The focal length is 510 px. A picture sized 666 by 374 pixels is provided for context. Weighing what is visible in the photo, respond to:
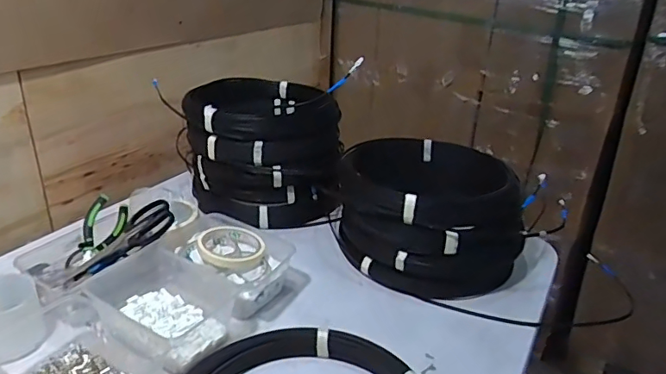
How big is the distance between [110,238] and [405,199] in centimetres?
43.4

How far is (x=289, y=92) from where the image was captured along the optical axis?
1045 mm

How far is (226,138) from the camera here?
32.69 inches

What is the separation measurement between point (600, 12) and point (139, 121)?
1.14 m

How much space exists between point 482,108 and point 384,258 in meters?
0.86

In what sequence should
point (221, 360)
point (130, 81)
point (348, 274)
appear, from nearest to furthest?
point (221, 360) < point (348, 274) < point (130, 81)

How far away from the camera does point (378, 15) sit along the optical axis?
1.51m

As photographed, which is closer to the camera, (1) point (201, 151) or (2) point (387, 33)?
(1) point (201, 151)

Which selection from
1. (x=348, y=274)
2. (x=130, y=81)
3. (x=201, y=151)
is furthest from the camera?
(x=130, y=81)

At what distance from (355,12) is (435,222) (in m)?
1.04

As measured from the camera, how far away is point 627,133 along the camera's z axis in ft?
4.20

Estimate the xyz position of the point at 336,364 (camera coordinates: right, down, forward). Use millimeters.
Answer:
(5, 218, 619)

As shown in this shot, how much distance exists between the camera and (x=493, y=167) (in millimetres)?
805

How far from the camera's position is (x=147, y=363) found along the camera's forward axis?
1.973ft

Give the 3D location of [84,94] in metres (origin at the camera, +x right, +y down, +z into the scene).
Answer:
(-0.478, -0.178, 0.974)

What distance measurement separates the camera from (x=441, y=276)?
71.1cm

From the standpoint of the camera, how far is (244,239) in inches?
29.57

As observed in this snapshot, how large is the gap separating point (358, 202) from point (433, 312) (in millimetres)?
187

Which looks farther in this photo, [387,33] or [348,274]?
[387,33]

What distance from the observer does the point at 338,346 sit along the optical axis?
2.005 ft

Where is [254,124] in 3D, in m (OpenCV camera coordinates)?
(-0.133, -0.105, 0.851)

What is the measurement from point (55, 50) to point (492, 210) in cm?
80.5

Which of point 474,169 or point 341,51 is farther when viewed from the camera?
point 341,51
